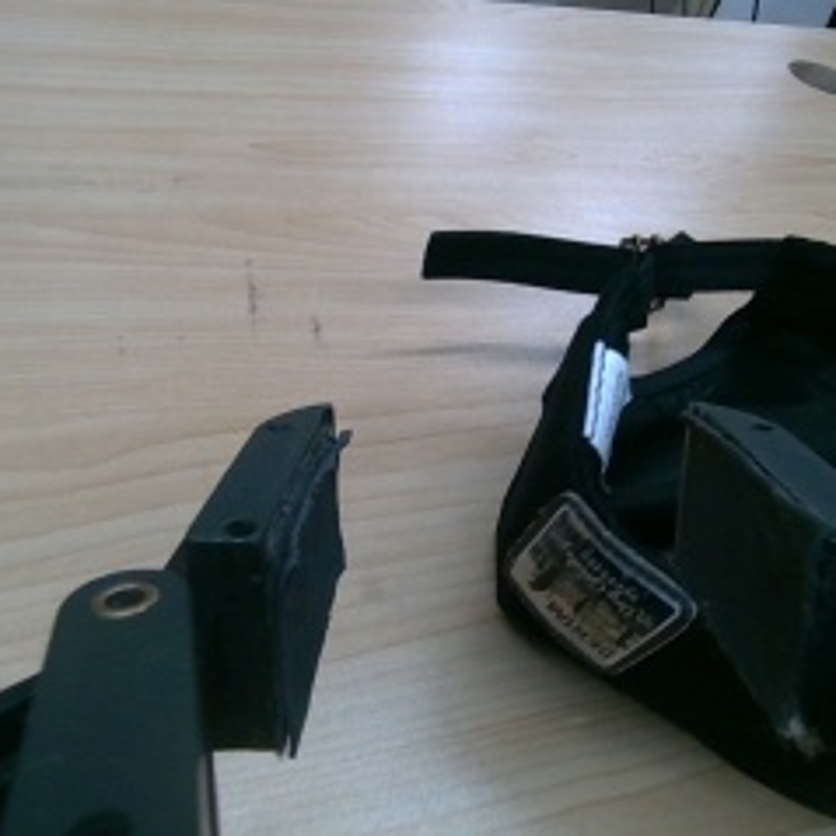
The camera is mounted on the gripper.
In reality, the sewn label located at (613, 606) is 32 mm wide.
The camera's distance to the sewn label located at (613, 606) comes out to 142 mm.
